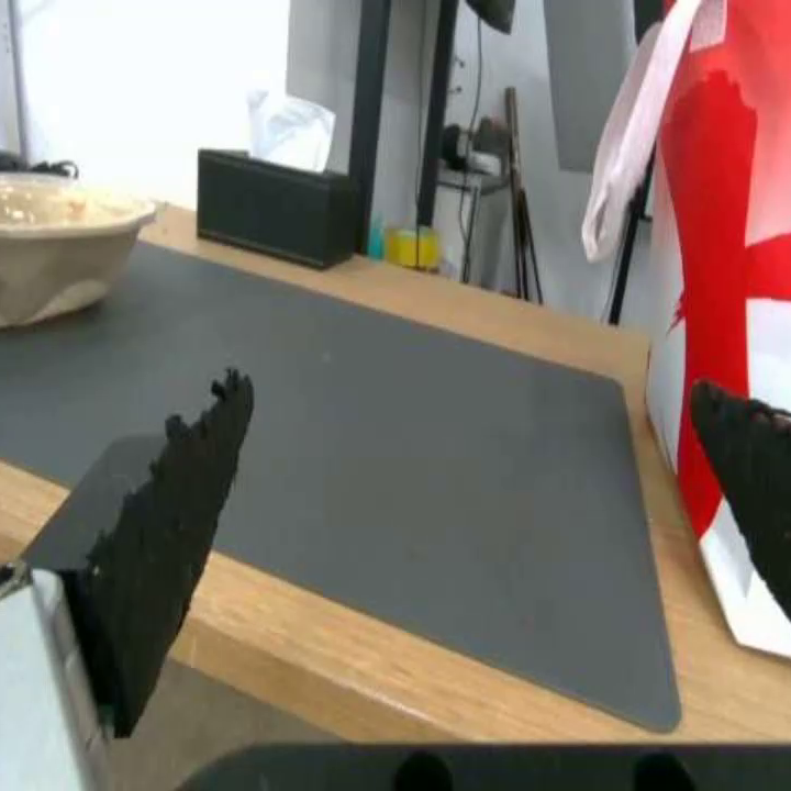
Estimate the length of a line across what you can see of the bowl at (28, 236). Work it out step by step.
Physical size ~ 13.4 cm
Edges: (28, 174), (28, 323)
Size in the image = 323 - 174 = 149 px
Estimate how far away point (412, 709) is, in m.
0.228
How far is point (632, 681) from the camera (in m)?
0.255
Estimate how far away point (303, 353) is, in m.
0.503
